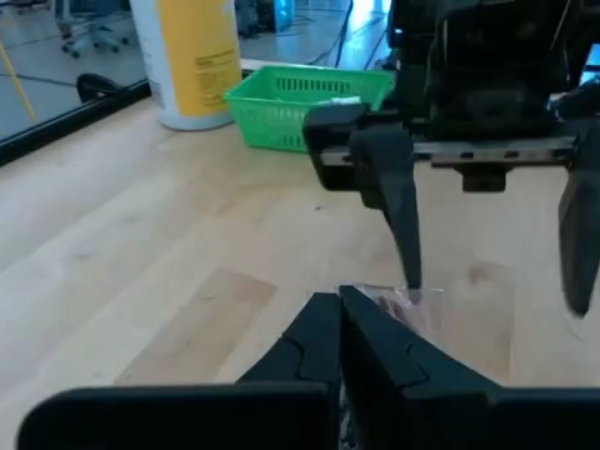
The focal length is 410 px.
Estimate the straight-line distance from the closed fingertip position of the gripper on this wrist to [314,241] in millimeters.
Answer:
192

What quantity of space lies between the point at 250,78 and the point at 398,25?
164 millimetres

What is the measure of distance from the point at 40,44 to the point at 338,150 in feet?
19.761

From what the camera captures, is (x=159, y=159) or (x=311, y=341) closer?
(x=311, y=341)

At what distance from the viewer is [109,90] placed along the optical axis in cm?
53.9

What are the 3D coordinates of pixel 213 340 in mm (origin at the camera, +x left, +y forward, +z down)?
(50, 232, 67)

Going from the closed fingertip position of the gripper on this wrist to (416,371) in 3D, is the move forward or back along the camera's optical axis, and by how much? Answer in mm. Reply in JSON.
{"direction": "back", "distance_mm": 47}

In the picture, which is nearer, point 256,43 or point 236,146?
point 236,146

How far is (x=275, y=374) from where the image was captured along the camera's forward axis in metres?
0.061

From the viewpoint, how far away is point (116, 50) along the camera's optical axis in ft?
14.735

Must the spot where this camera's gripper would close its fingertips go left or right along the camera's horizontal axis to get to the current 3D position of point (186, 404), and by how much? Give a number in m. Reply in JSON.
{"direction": "left", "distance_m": 0.019}

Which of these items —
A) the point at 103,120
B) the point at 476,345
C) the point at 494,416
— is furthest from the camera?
the point at 103,120

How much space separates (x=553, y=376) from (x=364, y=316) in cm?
17.7

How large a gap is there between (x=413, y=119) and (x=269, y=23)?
5367mm

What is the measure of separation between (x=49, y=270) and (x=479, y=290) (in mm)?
295

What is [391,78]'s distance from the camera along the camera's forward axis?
0.447 meters

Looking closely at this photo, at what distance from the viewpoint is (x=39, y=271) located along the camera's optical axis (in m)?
0.285

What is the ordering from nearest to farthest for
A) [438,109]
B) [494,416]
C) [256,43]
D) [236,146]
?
[494,416]
[438,109]
[236,146]
[256,43]

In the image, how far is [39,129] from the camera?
455mm

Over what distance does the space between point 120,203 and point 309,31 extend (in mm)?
4896

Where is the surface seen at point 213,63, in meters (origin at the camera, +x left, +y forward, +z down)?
(0.094, 0.439, -0.176)

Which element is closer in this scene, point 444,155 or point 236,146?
point 444,155

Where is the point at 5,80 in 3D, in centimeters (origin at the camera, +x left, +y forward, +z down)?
(269.9, 367.0, -132.4)

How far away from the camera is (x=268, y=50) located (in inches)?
164.76

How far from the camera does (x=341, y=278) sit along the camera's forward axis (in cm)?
26.9

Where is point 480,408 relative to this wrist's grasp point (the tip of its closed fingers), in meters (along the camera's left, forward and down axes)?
(-0.008, -0.072, -0.003)

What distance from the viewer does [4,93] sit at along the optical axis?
340.9 cm
